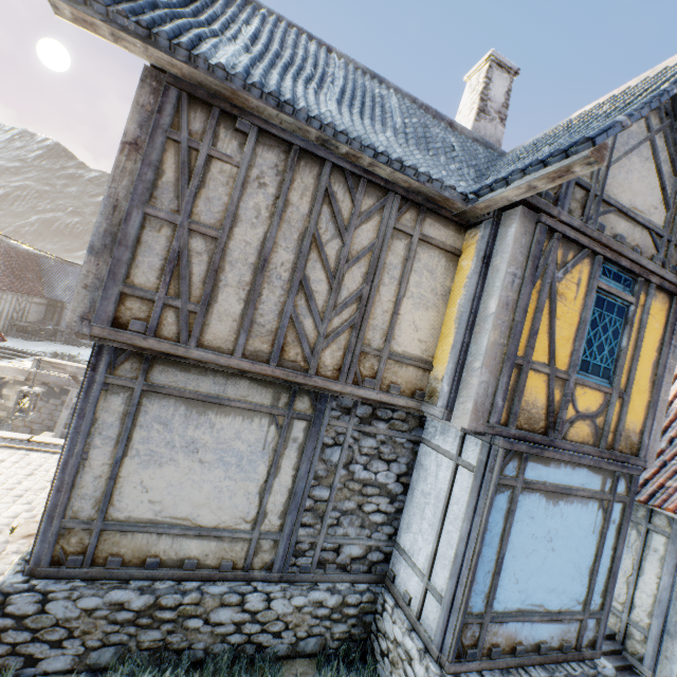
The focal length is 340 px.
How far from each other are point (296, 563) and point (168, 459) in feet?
8.28

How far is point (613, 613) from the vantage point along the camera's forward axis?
666 cm

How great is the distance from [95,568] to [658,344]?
8.85 metres

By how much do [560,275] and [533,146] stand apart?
9.12ft

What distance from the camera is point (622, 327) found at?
5.24 m

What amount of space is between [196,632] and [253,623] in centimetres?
75

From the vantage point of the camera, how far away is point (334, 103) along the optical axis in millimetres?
4844

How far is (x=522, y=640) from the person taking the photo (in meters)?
4.70

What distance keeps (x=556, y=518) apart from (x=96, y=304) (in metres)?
6.54

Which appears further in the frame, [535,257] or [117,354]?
[535,257]

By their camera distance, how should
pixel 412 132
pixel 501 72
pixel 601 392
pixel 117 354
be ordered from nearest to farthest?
pixel 117 354 < pixel 601 392 < pixel 412 132 < pixel 501 72

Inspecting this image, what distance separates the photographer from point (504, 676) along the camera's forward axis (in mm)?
4414

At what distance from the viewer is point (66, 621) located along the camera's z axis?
13.1 ft

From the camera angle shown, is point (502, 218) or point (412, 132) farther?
point (412, 132)

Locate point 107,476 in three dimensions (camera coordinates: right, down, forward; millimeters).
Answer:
(-2899, 1732, 4246)

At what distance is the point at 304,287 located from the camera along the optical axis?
4.36m

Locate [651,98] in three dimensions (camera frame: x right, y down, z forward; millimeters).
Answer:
(3191, -2446, 3455)

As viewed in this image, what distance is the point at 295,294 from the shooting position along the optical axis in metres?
4.32

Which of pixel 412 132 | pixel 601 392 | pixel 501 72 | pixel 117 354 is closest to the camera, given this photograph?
pixel 117 354

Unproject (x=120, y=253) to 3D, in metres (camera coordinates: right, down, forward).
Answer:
(-2.35, -0.92, 3.64)

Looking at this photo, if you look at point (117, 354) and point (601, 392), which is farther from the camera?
point (601, 392)

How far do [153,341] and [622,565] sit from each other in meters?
9.37

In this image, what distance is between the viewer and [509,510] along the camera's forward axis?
449 cm
